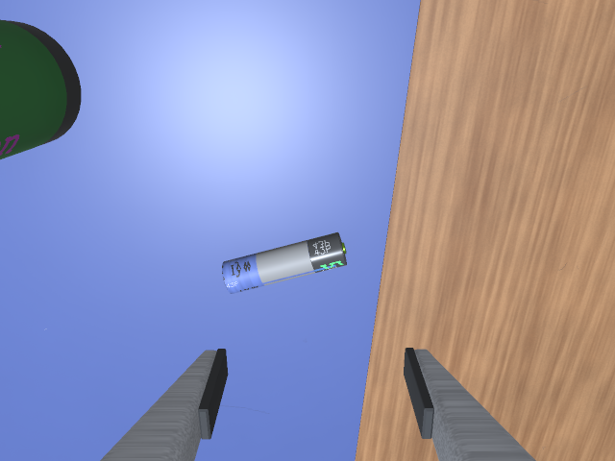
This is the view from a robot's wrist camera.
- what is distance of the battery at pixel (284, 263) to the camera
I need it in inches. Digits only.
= 9.8
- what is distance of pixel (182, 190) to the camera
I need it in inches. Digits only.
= 10.0
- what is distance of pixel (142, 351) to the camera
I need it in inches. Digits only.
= 11.5
